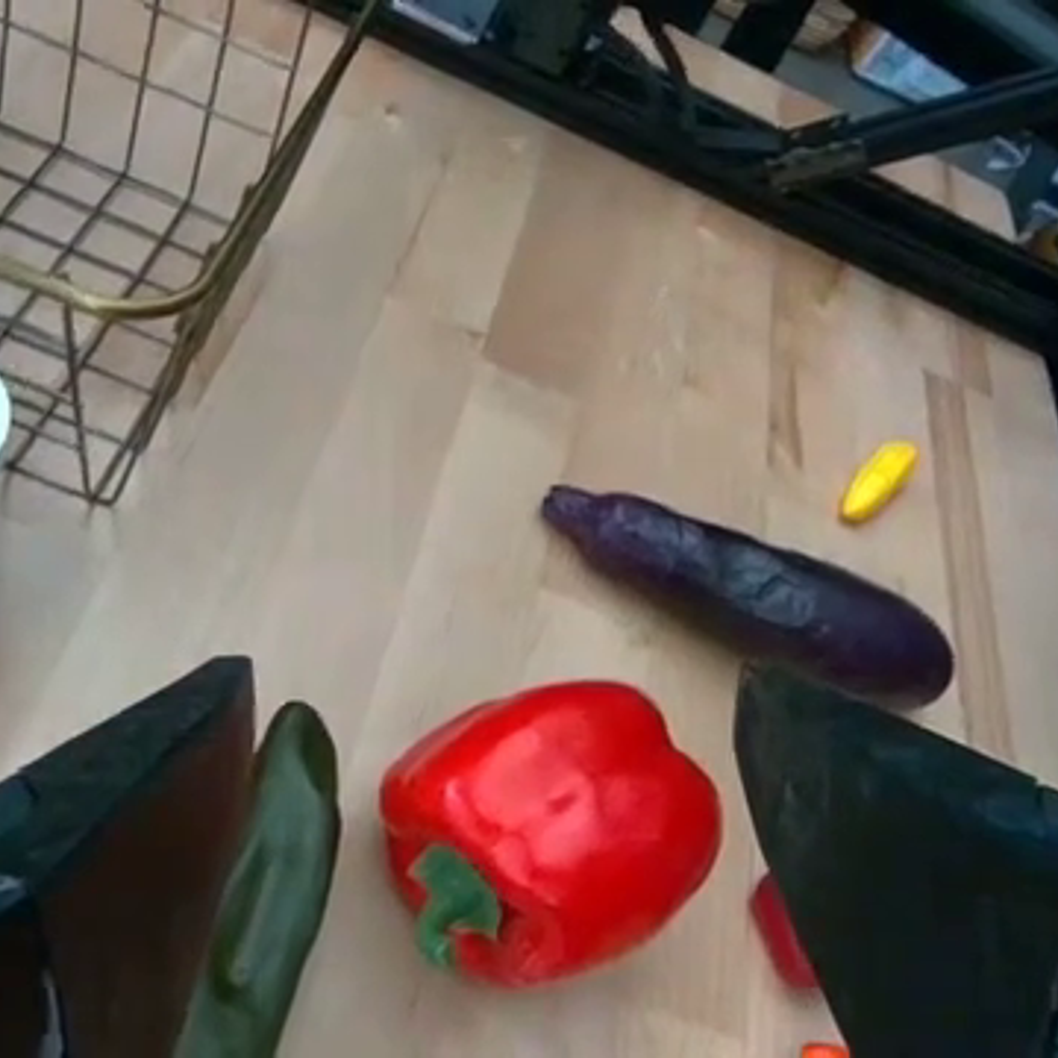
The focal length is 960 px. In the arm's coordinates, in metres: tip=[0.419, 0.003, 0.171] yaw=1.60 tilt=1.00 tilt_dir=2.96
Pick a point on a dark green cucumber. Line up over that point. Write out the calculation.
Dark green cucumber: pixel (263, 880)
Going straight down, the gripper lands at: (265, 964)
Offset right in the image ≈ -0.002 m
Offset up in the image ≈ 0.020 m
Image right, in the arm's axes = (cos(yaw), sin(yaw)) = (cos(1.60), sin(1.60)) = (-0.029, 1.000)
Image up, in the arm's axes = (-sin(yaw), cos(yaw)) = (-1.000, -0.029)
Move = offset right × image right + offset up × image up = -0.002 × (-0.029, 1.000) + 0.020 × (-1.000, -0.029) = (-0.020, -0.003) m
Goal = tip + move = (0.419, 0.003) + (-0.020, -0.003) = (0.399, 0.000) m
Length of the move = √((-0.020)² + (-0.003)²) = 0.02022 m
Lined up before moving (within 0.02 m)? 0.02022 ≥ 0.02, so no
